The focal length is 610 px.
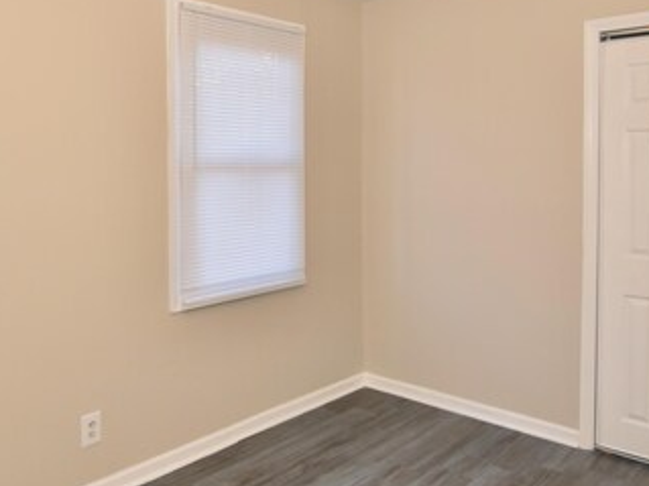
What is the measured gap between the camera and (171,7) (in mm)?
2752

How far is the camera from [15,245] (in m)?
2.37

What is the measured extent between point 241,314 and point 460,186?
147 cm

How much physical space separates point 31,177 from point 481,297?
2491mm

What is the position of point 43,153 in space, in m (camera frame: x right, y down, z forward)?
(-1.15, -0.37, 2.42)

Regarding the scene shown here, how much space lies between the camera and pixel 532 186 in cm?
338

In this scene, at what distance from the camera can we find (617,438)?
3.28 meters

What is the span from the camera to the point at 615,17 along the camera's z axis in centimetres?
301

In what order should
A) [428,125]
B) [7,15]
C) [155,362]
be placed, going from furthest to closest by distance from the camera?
[428,125], [155,362], [7,15]

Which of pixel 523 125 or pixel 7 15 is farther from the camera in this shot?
pixel 523 125

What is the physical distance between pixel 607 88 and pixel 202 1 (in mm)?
2066

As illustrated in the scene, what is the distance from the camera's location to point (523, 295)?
349cm

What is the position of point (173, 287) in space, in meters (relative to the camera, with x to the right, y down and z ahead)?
(-0.72, 0.20, 2.92)

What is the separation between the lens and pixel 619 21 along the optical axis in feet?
9.83

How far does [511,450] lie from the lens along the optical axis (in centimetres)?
335

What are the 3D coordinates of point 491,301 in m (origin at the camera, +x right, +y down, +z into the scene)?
(0.94, 0.32, 3.62)

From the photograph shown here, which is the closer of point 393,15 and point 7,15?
point 7,15

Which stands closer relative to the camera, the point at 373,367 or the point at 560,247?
the point at 560,247

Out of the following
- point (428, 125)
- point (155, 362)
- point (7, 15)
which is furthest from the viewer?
point (428, 125)

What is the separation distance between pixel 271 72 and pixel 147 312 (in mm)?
1406

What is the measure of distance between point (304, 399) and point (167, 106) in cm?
194

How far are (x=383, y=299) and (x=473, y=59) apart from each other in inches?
63.4

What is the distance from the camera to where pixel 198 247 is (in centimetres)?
299
